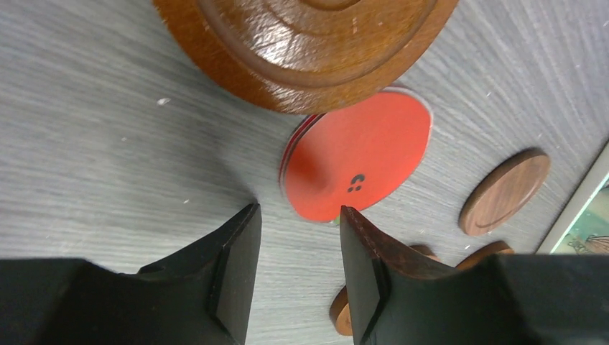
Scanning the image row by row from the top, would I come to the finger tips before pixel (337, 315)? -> yes
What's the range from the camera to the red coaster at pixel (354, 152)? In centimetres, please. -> 15.2 centimetres
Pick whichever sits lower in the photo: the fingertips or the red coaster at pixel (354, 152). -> the fingertips
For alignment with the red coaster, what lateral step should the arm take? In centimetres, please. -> right: 2.8 centimetres
